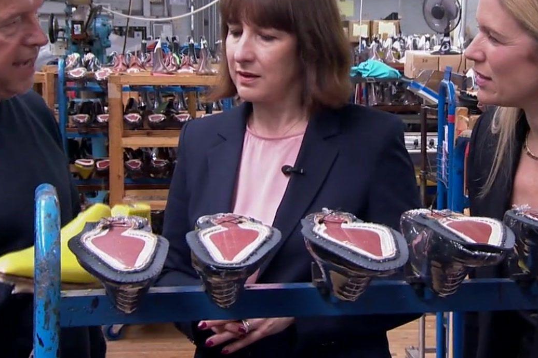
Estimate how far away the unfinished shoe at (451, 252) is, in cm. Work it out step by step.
Edge pixels: (404, 236), (514, 236)
Actual size across the view ≈ 15.5 cm
Size in pixels = 514 - 404 = 110 px
Focal length ≈ 740 px
Distance from the camera = focal length * actual size / size in pixels = 740 * 15.5 / 110 = 104.3 cm
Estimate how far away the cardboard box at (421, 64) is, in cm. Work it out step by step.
Edge pixels: (403, 63), (437, 63)
Actual size across the view ≈ 25.9 cm
Size in pixels = 437 - 403 = 34 px
Distance from the camera = focal length * actual size / size in pixels = 740 * 25.9 / 34 = 563.7 cm
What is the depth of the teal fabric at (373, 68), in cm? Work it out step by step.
Edge pixels: (350, 73), (401, 74)
Actual size across the view ≈ 34.5 cm
Size in pixels = sqrt((401 - 350)^2 + (74 - 73)^2) = 51 px
Distance from the camera = focal length * actual size / size in pixels = 740 * 34.5 / 51 = 500.6 cm
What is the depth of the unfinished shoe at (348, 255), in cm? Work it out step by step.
Edge pixels: (306, 248), (408, 249)
Actual size across the view ≈ 14.1 cm
Size in pixels = sqrt((408 - 306)^2 + (249 - 248)^2) = 102 px
Distance from the camera = focal length * actual size / size in pixels = 740 * 14.1 / 102 = 102.3 cm
